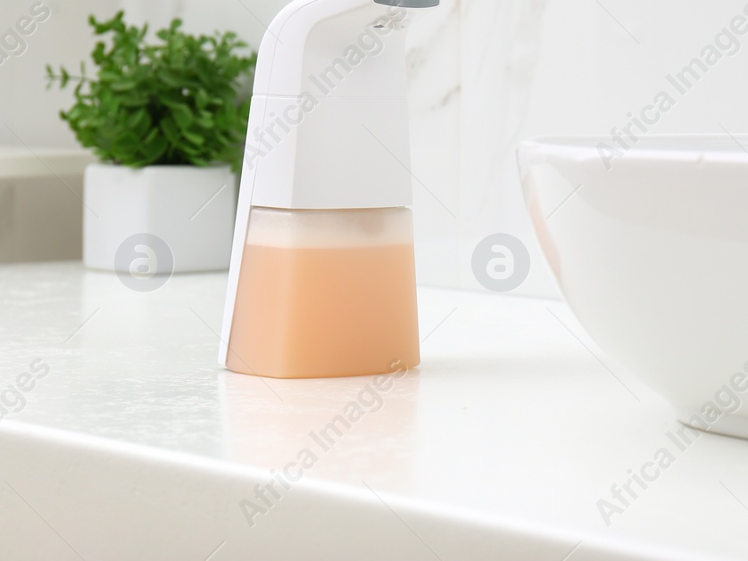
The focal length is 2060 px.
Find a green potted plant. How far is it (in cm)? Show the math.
Location: (161, 144)
Opposite edges: (158, 273), (161, 30)
Size in pixels = sqrt((161 - 158)^2 + (273 - 30)^2) = 243 px
Actual size: about 15.2 cm
Depth = focal length * actual size / size in pixels = 2060 * 15.2 / 243 = 128.9 cm
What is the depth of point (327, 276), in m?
0.974
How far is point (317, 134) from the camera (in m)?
0.975
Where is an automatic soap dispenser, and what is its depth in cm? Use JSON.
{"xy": [328, 193], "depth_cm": 97.7}
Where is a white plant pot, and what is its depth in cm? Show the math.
Location: (159, 216)
Opposite edges: (85, 220), (234, 215)
Size in pixels = sqrt((234 - 85)^2 + (220 - 215)^2) = 149 px
Actual size: about 9.3 cm
Depth = focal length * actual size / size in pixels = 2060 * 9.3 / 149 = 128.6 cm
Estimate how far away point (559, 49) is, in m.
1.200
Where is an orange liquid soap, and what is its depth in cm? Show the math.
Location: (325, 293)
Opposite edges: (229, 333), (412, 260)
Size in pixels = sqrt((412 - 229)^2 + (333 - 260)^2) = 197 px
Actual size: about 9.4 cm
Depth = focal length * actual size / size in pixels = 2060 * 9.4 / 197 = 98.3 cm
